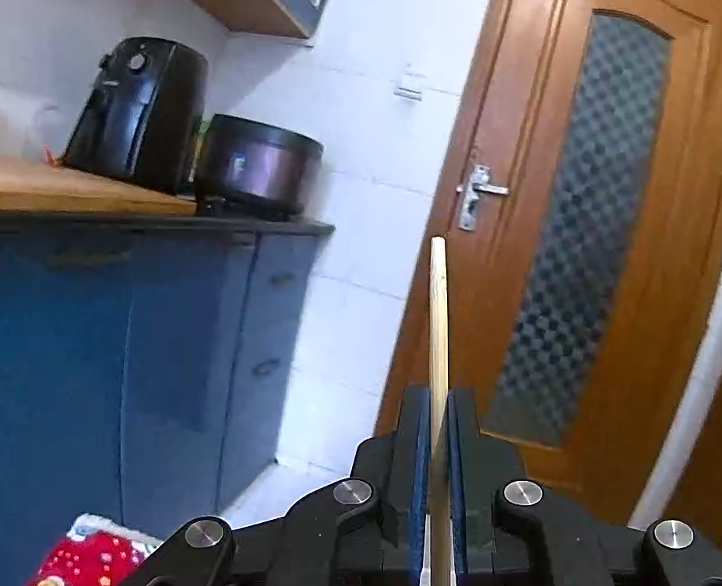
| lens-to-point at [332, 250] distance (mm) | 1379 |
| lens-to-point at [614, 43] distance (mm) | 1101 |
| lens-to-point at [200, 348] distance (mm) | 877 |
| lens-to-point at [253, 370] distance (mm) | 1164 |
